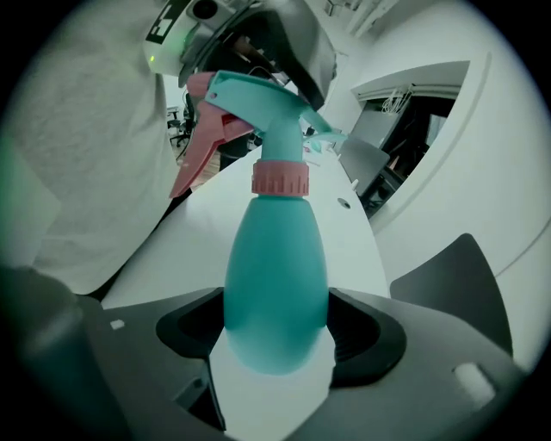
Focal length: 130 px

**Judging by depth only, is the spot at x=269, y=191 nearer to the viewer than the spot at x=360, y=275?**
Yes

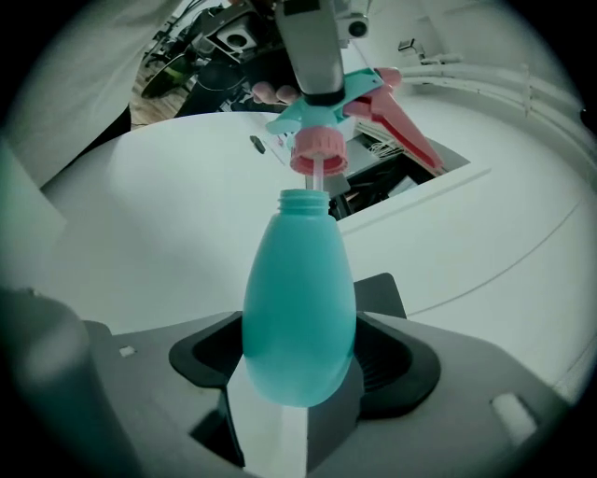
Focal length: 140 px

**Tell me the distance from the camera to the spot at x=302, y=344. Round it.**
About 3 in

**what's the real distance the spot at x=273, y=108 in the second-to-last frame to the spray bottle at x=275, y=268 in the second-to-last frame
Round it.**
About 4 in

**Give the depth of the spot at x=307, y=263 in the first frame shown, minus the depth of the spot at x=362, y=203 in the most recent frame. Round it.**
-72 in

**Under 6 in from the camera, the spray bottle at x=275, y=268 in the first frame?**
Yes

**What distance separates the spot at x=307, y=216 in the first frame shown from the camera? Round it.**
About 3 in

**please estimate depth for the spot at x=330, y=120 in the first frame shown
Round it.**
About 104 in

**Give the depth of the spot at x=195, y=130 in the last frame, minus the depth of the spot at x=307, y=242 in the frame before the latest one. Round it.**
8 in

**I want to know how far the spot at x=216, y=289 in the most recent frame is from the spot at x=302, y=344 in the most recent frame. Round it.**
About 8 in

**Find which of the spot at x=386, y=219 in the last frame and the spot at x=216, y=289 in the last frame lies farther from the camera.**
The spot at x=386, y=219 in the last frame

